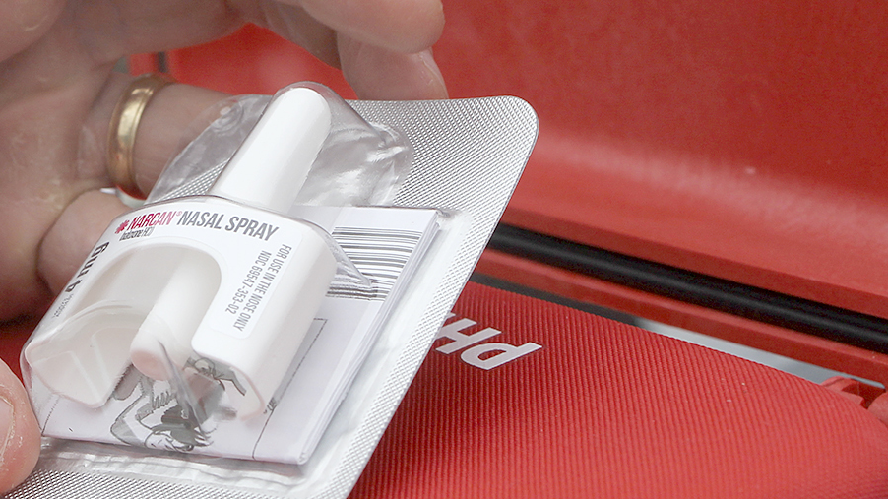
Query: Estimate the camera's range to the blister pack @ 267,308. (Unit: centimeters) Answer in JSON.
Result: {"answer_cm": 34.4}
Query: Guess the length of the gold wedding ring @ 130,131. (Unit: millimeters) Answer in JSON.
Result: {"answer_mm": 23}
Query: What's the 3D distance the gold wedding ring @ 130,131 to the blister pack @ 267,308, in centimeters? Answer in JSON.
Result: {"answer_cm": 11.4}
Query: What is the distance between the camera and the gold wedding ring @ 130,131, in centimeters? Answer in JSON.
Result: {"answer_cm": 45.1}
